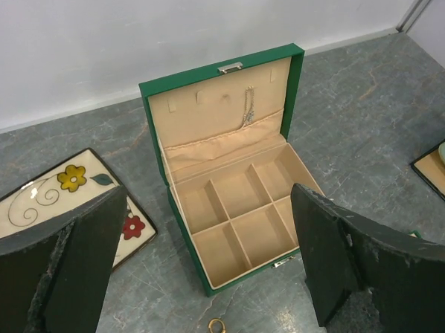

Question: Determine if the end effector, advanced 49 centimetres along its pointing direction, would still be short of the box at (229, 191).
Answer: No.

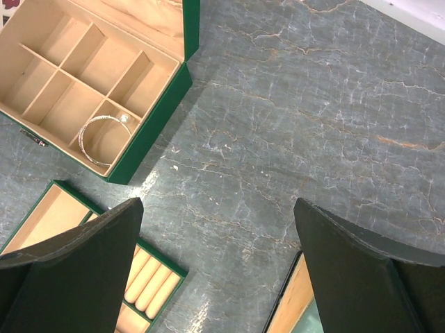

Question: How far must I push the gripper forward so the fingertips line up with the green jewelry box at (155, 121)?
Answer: About 18.4 centimetres.

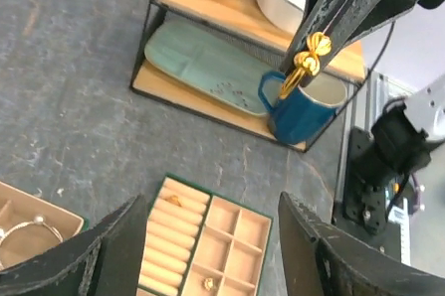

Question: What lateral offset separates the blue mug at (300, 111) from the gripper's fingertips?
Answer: 11.9 centimetres to the right.

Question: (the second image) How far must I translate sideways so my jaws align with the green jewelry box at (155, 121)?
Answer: 8.0 centimetres to the left.

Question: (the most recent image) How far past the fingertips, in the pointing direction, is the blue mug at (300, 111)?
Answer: About 30.9 centimetres.

